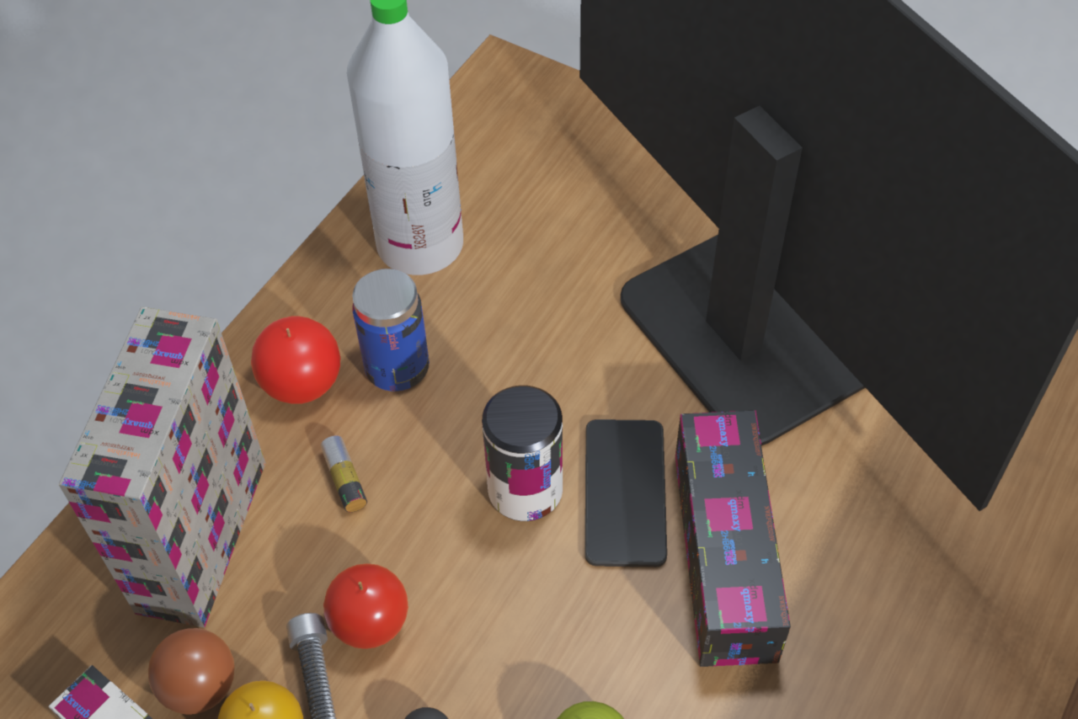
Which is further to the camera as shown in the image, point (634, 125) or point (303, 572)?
point (634, 125)

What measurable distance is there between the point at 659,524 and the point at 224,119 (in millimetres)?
1436

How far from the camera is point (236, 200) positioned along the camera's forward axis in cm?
225.6

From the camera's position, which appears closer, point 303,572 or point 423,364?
point 303,572

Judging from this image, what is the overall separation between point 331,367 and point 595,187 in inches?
14.14

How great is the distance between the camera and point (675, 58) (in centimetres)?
119.9

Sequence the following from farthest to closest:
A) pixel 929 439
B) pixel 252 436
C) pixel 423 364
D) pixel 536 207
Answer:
pixel 536 207 > pixel 423 364 > pixel 252 436 > pixel 929 439

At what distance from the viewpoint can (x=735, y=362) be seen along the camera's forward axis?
129.5cm

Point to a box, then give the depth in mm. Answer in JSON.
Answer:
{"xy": [730, 540], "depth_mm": 1118}

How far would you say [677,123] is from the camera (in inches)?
49.18

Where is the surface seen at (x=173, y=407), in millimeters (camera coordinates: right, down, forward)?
(-270, 36, 1024)

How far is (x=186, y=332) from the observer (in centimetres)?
106.4

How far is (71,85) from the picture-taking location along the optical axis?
2.42m

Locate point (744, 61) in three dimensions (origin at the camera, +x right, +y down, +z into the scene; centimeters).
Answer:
(16.3, -23.6, 110.2)

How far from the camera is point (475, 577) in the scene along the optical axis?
46.55 inches

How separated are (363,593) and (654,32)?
0.54 meters

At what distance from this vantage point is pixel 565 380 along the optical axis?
1.30 m

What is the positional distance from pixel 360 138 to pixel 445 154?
0.08 m
